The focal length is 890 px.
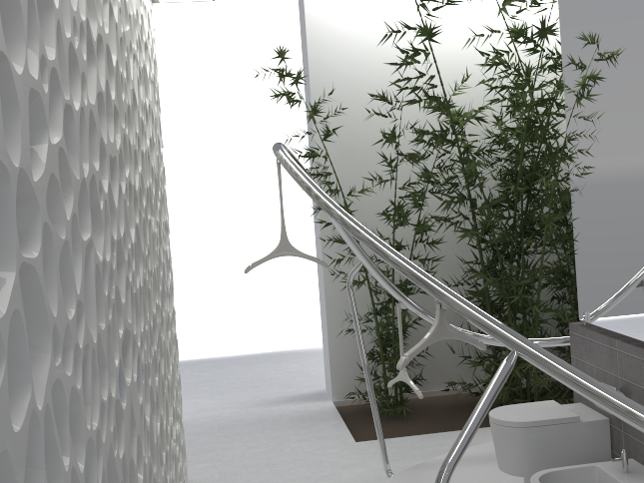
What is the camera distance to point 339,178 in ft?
24.9

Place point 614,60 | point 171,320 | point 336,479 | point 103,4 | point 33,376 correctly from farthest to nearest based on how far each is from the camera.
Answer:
point 336,479 → point 171,320 → point 614,60 → point 103,4 → point 33,376

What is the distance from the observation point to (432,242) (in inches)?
275

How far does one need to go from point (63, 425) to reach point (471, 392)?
583 centimetres

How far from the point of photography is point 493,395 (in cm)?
269

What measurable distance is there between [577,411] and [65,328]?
3.46 meters

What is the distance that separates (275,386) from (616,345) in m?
4.66

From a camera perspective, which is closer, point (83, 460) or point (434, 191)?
point (83, 460)

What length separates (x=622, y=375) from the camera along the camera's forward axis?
13.9 ft

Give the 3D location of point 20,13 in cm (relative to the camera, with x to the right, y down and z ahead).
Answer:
(-52, -40, 153)

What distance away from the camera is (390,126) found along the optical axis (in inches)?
301

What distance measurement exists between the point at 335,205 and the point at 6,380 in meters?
2.42

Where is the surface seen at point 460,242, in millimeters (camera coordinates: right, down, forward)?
(1222, 12, 7759)

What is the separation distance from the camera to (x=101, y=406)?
2.24 meters

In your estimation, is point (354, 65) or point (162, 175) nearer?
point (162, 175)

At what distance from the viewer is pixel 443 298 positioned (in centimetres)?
306

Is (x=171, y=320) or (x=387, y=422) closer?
(x=171, y=320)

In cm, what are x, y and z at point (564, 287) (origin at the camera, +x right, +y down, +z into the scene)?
(199, 38, 723)

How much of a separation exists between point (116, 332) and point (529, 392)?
493 cm

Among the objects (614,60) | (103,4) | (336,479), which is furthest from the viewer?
(336,479)

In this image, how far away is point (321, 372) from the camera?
8.93 meters

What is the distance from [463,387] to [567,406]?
261 cm

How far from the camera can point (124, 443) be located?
2.58 m
